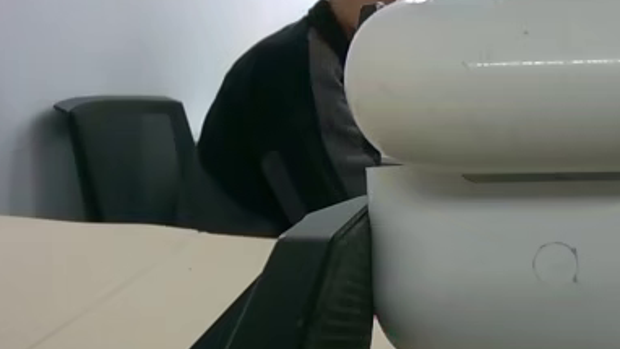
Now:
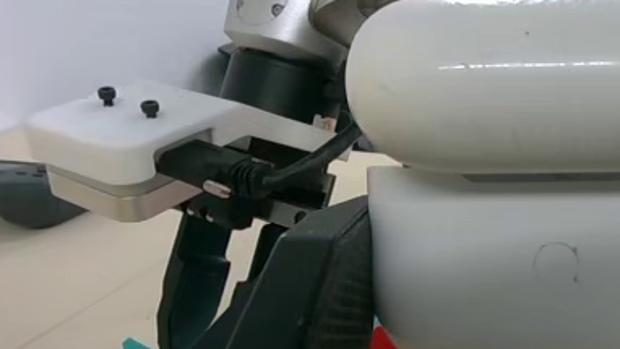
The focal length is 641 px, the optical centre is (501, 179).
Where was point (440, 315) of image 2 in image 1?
moved
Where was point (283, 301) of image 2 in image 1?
on the gripper
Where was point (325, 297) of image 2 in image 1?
on the gripper
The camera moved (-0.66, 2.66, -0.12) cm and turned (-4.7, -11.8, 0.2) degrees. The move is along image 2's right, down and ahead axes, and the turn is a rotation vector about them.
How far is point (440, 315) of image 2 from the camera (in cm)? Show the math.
Same point in image 1: it moved, so can't triangulate
Depth ≈ 8.8 cm
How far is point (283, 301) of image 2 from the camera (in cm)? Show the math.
Same point in image 1: it moves with the camera, so can't triangulate
Depth ≈ 6.8 cm
